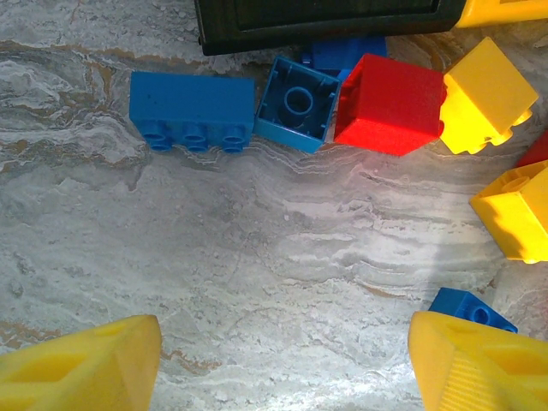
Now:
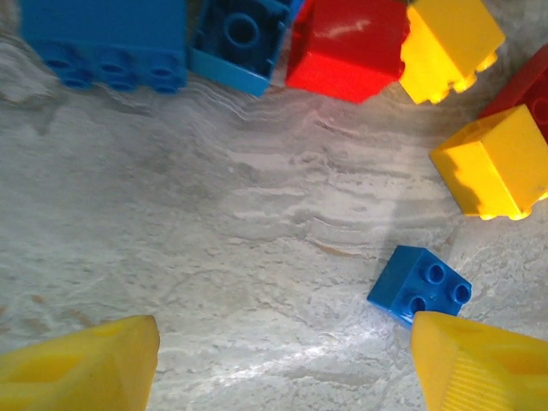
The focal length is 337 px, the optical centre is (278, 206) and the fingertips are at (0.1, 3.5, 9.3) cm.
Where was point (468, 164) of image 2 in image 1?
[508, 211]
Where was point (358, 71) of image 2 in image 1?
[401, 131]
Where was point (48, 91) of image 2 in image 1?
[137, 153]
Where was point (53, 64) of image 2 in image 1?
[149, 136]
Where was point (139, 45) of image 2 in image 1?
[217, 120]
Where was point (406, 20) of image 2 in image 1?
[443, 87]
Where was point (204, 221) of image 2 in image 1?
[262, 263]
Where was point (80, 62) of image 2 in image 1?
[168, 133]
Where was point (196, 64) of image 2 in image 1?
[259, 129]
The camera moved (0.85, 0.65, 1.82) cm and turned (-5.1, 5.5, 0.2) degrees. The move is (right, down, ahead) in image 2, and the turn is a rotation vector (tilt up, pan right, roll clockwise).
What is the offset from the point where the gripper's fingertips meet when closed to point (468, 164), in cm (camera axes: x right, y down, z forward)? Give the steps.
Same point in image 1: (508, 211)
Lens distortion: small
With the camera's turn undone = (508, 211) rotated by (5.1, -5.5, -0.2) degrees = (464, 181)
Parallax in y = 181 − 164 = 17 px
Pixels from centre = 181 − 206 = -25 px
Depth = (focal length × move down − pixels from centre × move ahead) / parallax = (337 × 0.65 − (-25) × 1.82) / 17 = (219.05 − (-45.5)) / 17 = 264.55 / 17 = 15.6 cm
Right of the camera ≈ 9.0 cm
Down from the camera ≈ -1.9 cm
From the fingertips = (right, down, depth) − fingertips = (9.0, -1.9, 15.6) − (0.1, 3.5, 9.3) = (8.9, -5.4, 6.3) cm
Would closing now pinch that exact spot? no
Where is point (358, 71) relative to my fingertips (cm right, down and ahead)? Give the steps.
Same point in image 1: (401, 131)
Lens distortion: small
With the camera's turn undone = (401, 131) rotated by (5.1, -5.5, -0.2) degrees = (368, 101)
Parallax in y = 101 − 71 = 30 px
Pixels from centre = 101 − 206 = -105 px
Depth = (focal length × move down − pixels from centre × move ahead) / parallax = (337 × 0.65 − (-105) × 1.82) / 30 = (219.05 − (-191.1)) / 30 = 410.15 / 30 = 13.7 cm
Right of the camera = (x − centre x) × depth / focal length = (358 − 278) × 13.7 / 337 = 3.3 cm
Down from the camera = (y − centre y) × depth / focal length = (71 − 206) × 13.7 / 337 = -5.5 cm
From the fingertips = (right, down, depth) − fingertips = (3.3, -5.5, 13.7) − (0.1, 3.5, 9.3) = (3.2, -9.0, 4.4) cm
Would closing now pinch that exact spot? no
